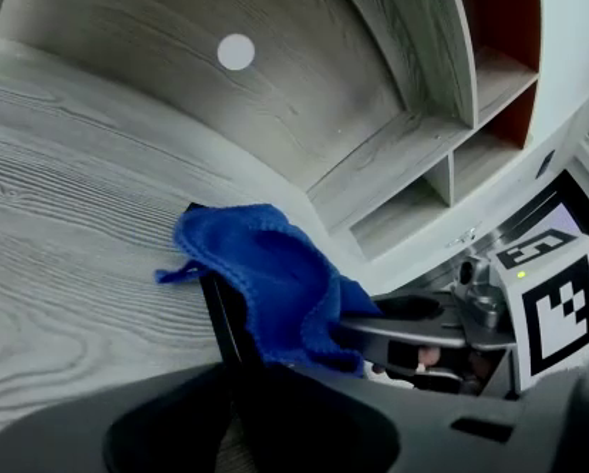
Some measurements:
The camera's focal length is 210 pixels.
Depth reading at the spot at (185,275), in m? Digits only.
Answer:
0.115
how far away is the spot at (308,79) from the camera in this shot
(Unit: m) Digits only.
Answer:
0.309
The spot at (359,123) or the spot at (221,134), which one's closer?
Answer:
spot at (221,134)
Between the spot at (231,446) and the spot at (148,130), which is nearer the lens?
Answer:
spot at (231,446)
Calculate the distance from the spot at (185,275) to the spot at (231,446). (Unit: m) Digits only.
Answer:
0.103
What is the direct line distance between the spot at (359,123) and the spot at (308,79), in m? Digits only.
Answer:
0.144
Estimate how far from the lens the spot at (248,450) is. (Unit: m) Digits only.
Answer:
0.082
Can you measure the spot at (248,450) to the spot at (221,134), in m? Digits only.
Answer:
0.387
